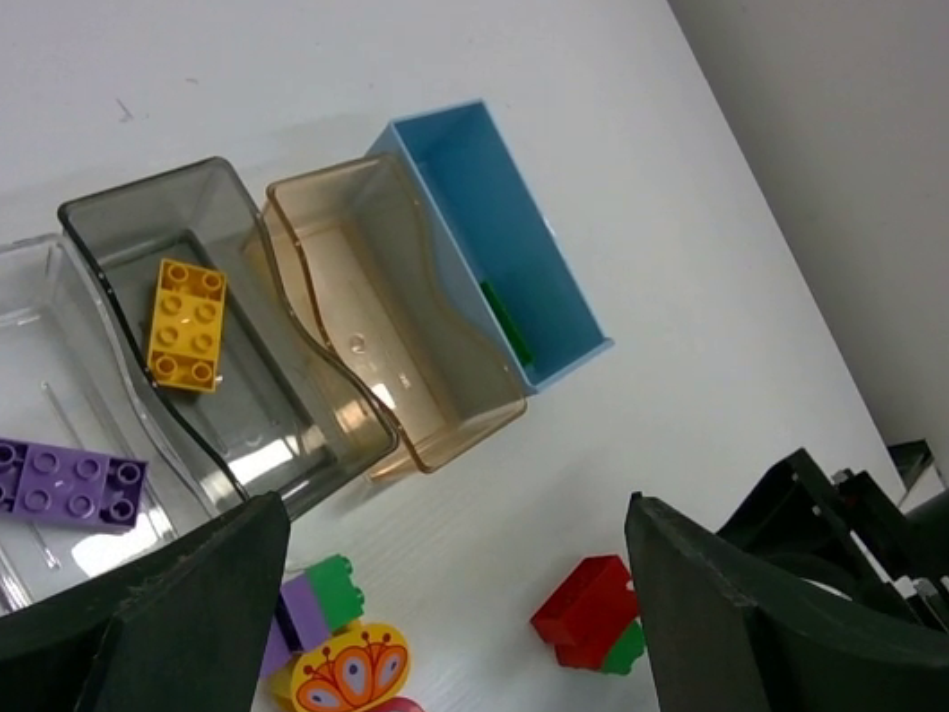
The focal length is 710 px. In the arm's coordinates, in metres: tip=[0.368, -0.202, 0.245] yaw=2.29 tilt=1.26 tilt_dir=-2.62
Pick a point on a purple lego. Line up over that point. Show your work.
Purple lego: pixel (34, 481)
Spot straight below the gripper: (211, 599)
Gap right in the image ≈ -0.081 m
Gap up in the image ≈ 0.042 m
Image right, in the arm's axes = (cos(yaw), sin(yaw)) = (cos(2.29), sin(2.29)) = (-0.659, 0.752)
Image up, in the arm's axes = (-sin(yaw), cos(yaw)) = (-0.752, -0.659)
Move = gap right × image right + gap up × image up = -0.081 × (-0.659, 0.752) + 0.042 × (-0.752, -0.659) = (0.022, -0.089) m
New position = tip + move = (0.368, -0.202) + (0.022, -0.089) = (0.390, -0.291) m
Distance to move = √(0.022² + (-0.089)²) = 0.092 m
Lined up before the move (within 0.02 m)? 0.092 ≥ 0.02, so no
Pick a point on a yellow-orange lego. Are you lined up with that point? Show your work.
Yellow-orange lego: pixel (189, 289)
Spot straight below the gripper: (211, 599)
Gap right in the image ≈ -0.033 m
Gap up in the image ≈ 0.147 m
Image right, in the arm's axes = (cos(yaw), sin(yaw)) = (cos(2.29), sin(2.29)) = (-0.659, 0.752)
Image up, in the arm's axes = (-sin(yaw), cos(yaw)) = (-0.752, -0.659)
Move = gap right × image right + gap up × image up = -0.033 × (-0.659, 0.752) + 0.147 × (-0.752, -0.659) = (-0.089, -0.122) m
New position = tip + move = (0.368, -0.202) + (-0.089, -0.122) = (0.279, -0.324) m
Distance to move = √((-0.089)² + (-0.122)²) = 0.151 m
Lined up (within 0.02 m)? 0.151 ≥ 0.02, so no
